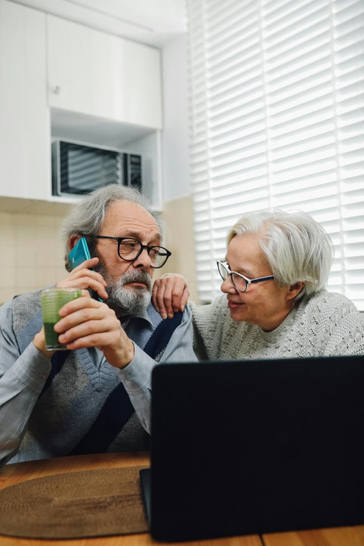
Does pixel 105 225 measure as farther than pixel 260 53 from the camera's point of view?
No

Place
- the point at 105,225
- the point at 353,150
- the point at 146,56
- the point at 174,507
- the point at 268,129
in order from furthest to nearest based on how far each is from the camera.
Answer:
the point at 146,56, the point at 268,129, the point at 353,150, the point at 105,225, the point at 174,507

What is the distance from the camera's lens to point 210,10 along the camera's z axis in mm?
2645

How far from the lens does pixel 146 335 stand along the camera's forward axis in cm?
140

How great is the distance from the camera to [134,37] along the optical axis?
9.64 ft

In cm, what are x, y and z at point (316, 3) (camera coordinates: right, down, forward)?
(56, -113, 208)

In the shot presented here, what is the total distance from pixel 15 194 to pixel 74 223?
108cm

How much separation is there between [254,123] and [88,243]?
4.19 feet

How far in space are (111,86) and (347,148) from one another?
147 cm

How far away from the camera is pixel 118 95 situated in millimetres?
2861

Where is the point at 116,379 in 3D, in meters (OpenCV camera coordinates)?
(-0.17, 0.27, 1.27)

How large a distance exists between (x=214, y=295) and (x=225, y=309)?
0.94 metres

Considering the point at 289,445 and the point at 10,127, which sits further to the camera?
the point at 10,127

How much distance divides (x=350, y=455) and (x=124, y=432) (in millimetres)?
706

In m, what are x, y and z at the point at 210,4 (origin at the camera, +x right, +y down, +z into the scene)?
(0.15, -1.41, 2.63)

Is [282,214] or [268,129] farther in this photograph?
[268,129]

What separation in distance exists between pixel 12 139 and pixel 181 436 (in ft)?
7.12

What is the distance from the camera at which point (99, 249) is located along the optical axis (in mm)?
1452

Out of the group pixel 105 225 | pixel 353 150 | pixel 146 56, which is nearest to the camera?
pixel 105 225

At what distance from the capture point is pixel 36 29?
2.56 meters

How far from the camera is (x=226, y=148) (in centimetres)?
258

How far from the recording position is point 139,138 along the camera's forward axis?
3.23 metres

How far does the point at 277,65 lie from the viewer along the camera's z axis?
225 centimetres
